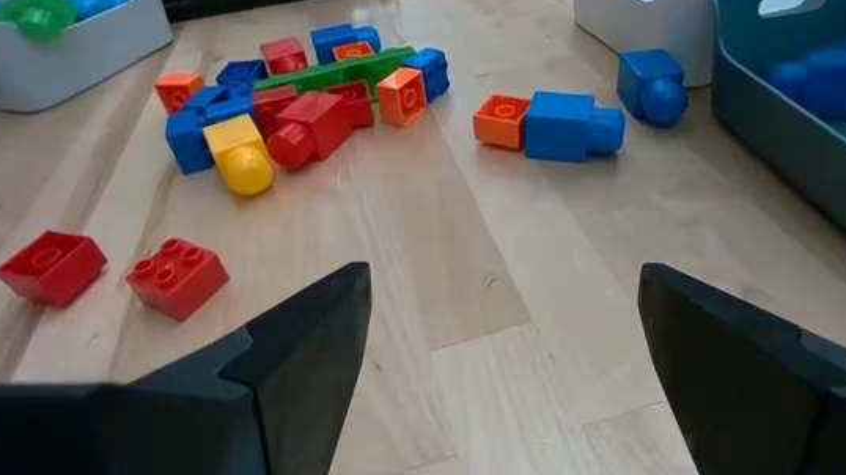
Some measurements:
If you stood facing the lens, would the tiny orange block at (497, 120) be on your right compared to the small orange block at (180, 84)?
Answer:
no
After rotating the frame by 180°, which direction from the red block at (54, 268), left or right, would you look to find the tiny orange block at (497, 120)?
Answer:
left
If the camera had to face the small orange block at (180, 84) squarely, which way would it rotate, right or left?
Answer:
left
Suppose a depth-based mist overlay is applied to the picture. Which of the red block at (54, 268) or the small orange block at (180, 84) would be hidden less by the mist?
Answer:
the red block
Suppose the wrist-camera picture is spun 180 degrees. Of the red block at (54, 268) or the small orange block at (180, 84), which ends up closer to the image's top?
Answer:
the red block
Switching sharp focus from the red block at (54, 268) to the small orange block at (180, 84), should the focus distance move nearer or farther?
Answer:
farther
